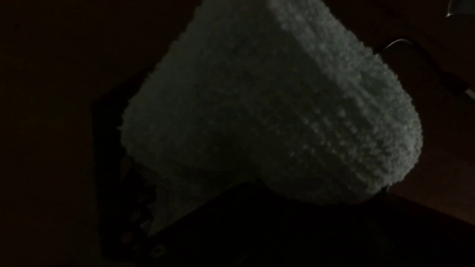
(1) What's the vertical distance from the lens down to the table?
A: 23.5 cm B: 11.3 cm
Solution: A
